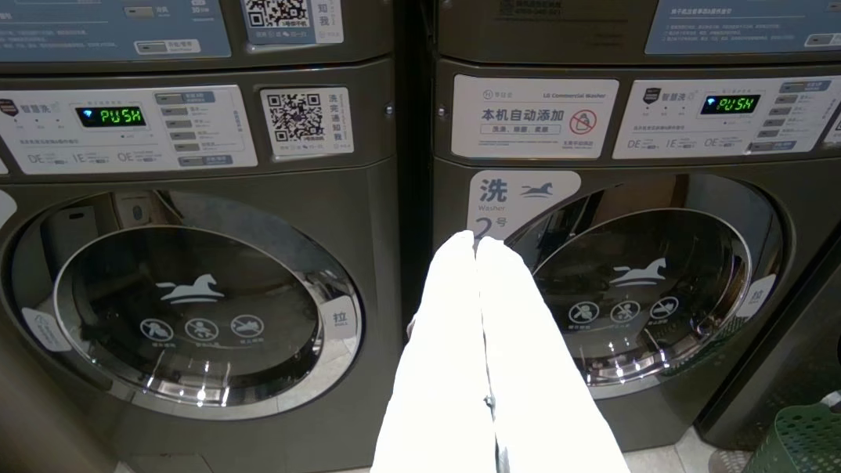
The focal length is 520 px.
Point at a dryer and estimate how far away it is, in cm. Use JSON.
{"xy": [665, 173], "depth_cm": 69.7}
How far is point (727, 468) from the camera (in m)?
1.303
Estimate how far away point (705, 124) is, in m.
0.640
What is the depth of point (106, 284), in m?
0.793
